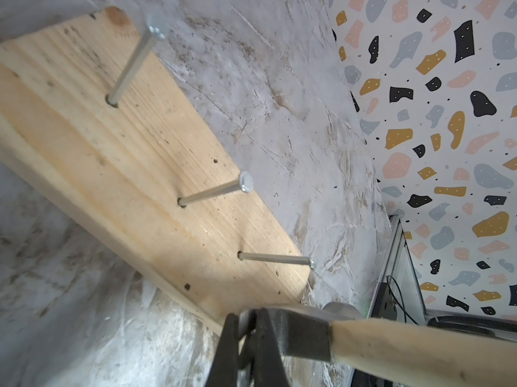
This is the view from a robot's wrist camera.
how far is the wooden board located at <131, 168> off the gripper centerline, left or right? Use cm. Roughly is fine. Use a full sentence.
I need to move sideways to line up with the wooden board located at <131, 168>, and the move is 5 centimeters to the left.
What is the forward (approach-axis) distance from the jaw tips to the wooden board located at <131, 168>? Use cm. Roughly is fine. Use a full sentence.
Only counting the approach direction, the wooden board located at <131, 168> is forward of the fingertip plane by 3 centimeters.
